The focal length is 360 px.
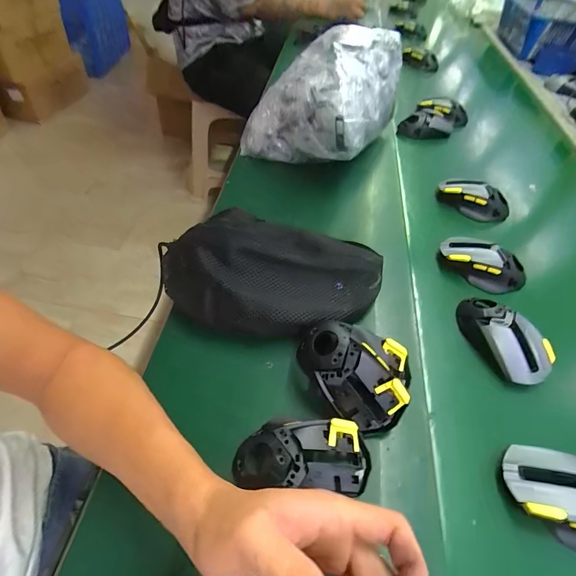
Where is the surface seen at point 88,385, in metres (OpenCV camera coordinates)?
(-0.168, 0.082, 0.299)

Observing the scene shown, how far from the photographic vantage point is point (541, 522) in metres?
0.31

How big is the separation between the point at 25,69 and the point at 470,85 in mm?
2087

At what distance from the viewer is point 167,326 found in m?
0.42

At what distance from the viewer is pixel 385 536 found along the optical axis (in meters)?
0.20

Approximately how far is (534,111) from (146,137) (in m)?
1.66

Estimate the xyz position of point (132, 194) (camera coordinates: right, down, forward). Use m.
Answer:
(-0.731, -0.439, 1.669)

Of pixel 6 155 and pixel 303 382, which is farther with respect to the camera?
pixel 6 155

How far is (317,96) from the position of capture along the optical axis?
527 mm

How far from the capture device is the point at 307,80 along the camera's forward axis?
21.16 inches

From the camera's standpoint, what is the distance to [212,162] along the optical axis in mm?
1711

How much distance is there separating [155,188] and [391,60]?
1326 millimetres

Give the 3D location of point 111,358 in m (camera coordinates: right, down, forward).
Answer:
(-0.168, 0.067, 0.337)

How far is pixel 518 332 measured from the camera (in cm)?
41.1

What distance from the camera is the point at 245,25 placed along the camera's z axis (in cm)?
117.4

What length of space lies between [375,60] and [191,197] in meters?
1.18

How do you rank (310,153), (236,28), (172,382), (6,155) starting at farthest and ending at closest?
(6,155) > (236,28) > (310,153) > (172,382)

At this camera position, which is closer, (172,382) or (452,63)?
(172,382)

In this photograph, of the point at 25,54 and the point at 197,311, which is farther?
the point at 25,54

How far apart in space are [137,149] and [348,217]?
1564mm

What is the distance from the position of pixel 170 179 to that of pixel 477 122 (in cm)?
171.1

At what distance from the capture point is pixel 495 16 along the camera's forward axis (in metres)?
1.21

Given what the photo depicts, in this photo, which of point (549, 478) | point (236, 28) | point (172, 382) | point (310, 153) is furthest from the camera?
point (236, 28)
